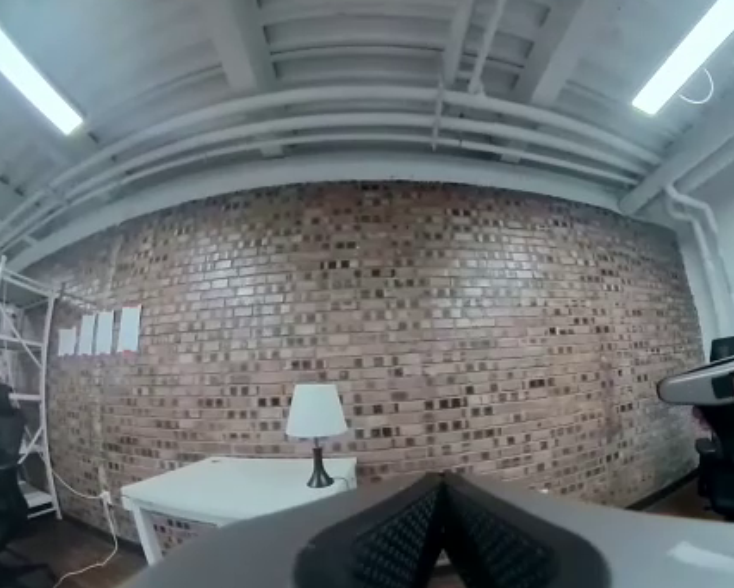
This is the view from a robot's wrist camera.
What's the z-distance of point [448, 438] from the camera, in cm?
112 cm

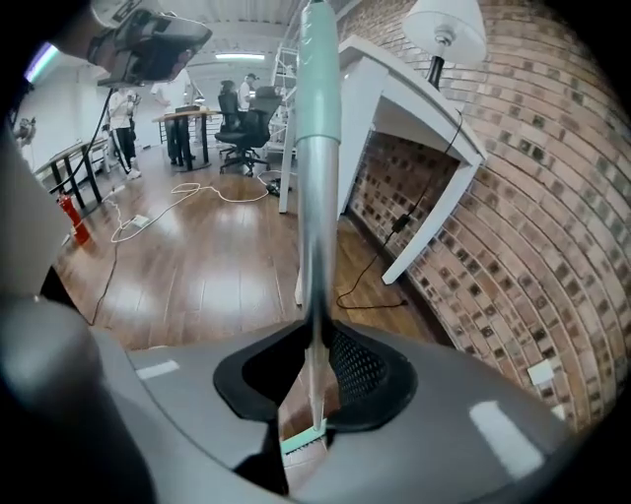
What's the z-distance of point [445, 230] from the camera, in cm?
53 cm

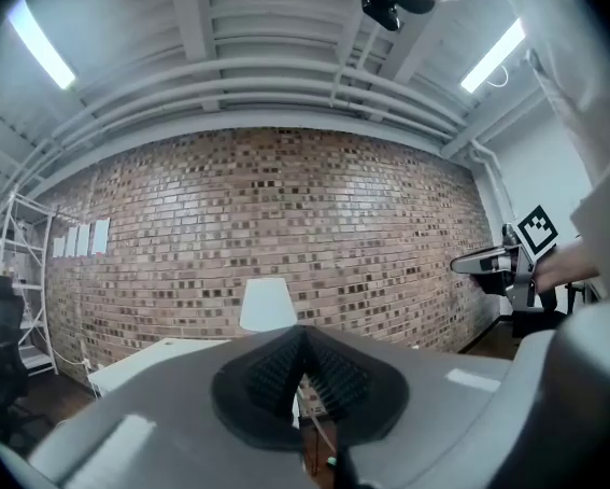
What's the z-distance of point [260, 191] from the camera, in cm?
108 cm

